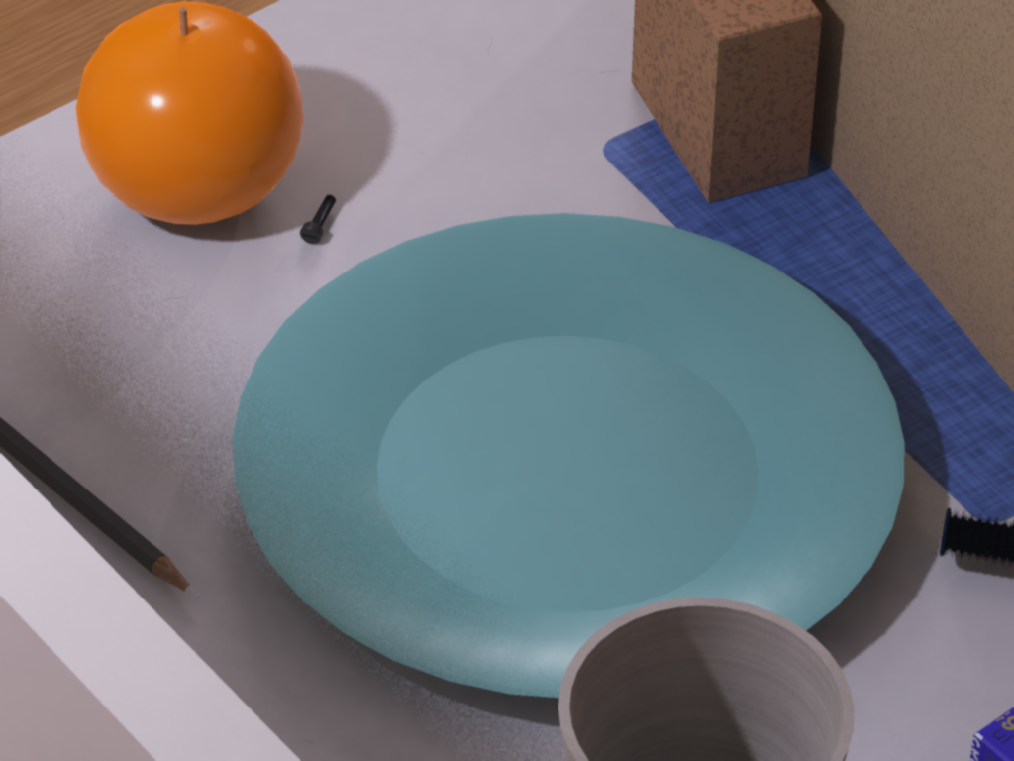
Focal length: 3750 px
Would the box located at column 730, row 86 be more than 200cm from the camera in this shot? Answer yes or no.
Answer: No
Has the spot at column 560, row 531 got more than 60cm of space between it and the camera? Answer yes or no.
Answer: Yes
Find the depth of the plate located at column 561, row 443. Measure in centimeters.
Answer: About 119.7cm from the camera.
Which lies at a shorter distance from the camera: the spot at column 1011, row 653 or the spot at column 356, row 105?
Answer: The spot at column 1011, row 653, it seems.
